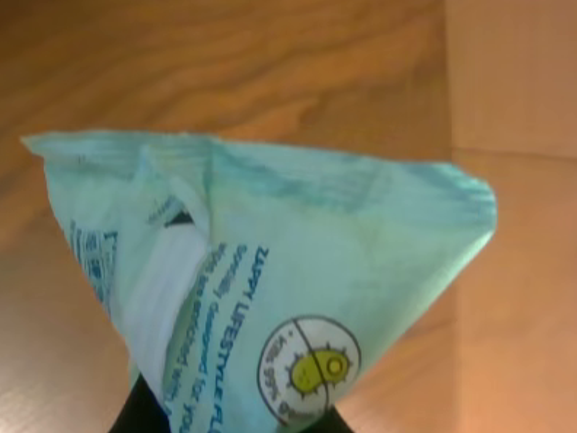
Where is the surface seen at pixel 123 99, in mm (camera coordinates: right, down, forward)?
(-84, -59, 229)

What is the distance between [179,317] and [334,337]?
0.021 metres

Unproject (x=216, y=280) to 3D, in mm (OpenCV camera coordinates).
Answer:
(-10, 9, 65)

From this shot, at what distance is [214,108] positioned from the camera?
0.269 metres

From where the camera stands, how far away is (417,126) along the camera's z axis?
410 millimetres

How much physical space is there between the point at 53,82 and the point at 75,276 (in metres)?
0.097

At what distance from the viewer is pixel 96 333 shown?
24.6 centimetres

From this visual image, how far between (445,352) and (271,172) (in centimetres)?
50.7

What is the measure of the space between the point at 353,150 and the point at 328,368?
308 mm

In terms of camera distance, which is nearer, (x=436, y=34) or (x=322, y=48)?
(x=322, y=48)

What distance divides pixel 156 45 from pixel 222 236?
201 mm

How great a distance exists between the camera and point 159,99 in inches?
9.56

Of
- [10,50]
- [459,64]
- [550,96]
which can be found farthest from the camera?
[459,64]

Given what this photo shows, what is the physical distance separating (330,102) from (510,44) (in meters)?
0.158

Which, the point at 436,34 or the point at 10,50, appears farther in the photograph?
the point at 436,34

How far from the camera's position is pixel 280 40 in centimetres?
29.2

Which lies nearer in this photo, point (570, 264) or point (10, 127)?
point (10, 127)

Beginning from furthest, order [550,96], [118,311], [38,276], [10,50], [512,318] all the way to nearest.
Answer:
[512,318] → [550,96] → [38,276] → [10,50] → [118,311]

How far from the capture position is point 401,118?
1.288ft

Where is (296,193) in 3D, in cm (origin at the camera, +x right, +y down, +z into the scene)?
(0.1, -0.3, 6.9)

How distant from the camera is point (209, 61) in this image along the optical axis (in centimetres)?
25.9

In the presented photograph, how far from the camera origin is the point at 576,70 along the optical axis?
0.360 m

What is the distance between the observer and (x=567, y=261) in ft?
1.379
